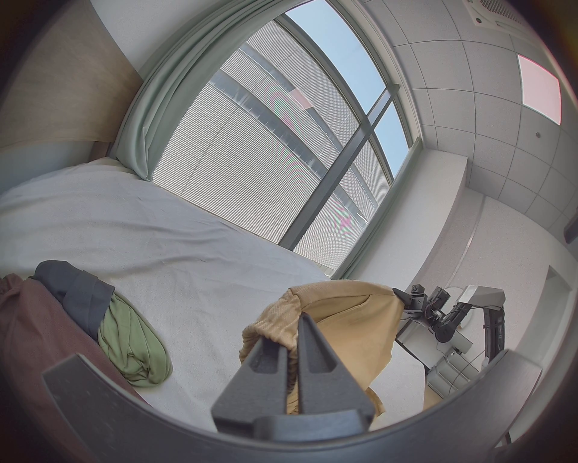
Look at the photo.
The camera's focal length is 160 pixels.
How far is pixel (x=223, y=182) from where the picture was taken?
~107.3 cm.

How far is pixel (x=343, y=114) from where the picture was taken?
~133.6 cm.

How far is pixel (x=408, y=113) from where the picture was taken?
~163.1 cm.

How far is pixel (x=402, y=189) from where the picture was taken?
~200.7 cm.

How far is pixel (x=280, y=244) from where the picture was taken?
~161.7 cm.

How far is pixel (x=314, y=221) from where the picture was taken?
~159.9 cm.

